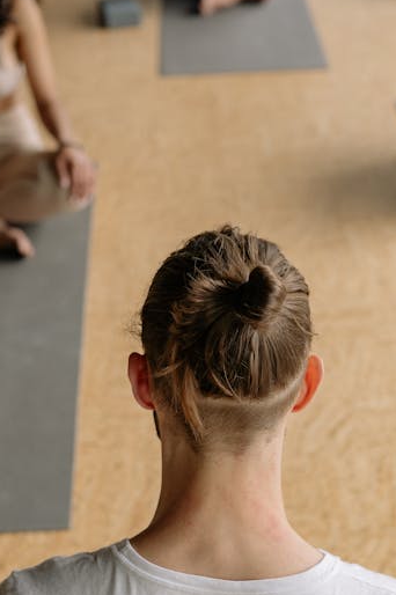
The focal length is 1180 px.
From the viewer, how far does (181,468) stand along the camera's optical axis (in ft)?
3.27

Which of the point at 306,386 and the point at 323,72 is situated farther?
the point at 323,72

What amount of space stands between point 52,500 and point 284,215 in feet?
4.36

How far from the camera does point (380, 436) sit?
2491 millimetres

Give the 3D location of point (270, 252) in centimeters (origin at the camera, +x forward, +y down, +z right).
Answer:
(100, -4, 6)

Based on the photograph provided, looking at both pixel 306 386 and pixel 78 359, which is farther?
pixel 78 359

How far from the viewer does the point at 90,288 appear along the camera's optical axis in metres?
3.08

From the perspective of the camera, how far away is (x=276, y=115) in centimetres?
402

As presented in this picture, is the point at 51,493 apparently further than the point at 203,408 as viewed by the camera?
Yes

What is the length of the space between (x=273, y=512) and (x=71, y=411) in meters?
1.64

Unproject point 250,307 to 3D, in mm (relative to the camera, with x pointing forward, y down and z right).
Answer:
(936, 8, 41)

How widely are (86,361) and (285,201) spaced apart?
943 mm

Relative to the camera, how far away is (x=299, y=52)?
4.52 m

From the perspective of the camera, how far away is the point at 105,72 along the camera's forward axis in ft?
14.7

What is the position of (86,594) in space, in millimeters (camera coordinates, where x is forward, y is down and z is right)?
(971, 248, -93)

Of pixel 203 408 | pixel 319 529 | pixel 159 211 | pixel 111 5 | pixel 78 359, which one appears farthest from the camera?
pixel 111 5

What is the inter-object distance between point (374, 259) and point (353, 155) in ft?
2.20

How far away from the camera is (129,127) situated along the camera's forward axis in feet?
13.1

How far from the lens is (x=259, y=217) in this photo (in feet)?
11.1

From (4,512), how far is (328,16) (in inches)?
124

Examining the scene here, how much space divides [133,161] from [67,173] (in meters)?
0.72

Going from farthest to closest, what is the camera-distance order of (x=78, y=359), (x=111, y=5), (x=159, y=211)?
(x=111, y=5) → (x=159, y=211) → (x=78, y=359)

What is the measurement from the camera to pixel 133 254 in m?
3.23
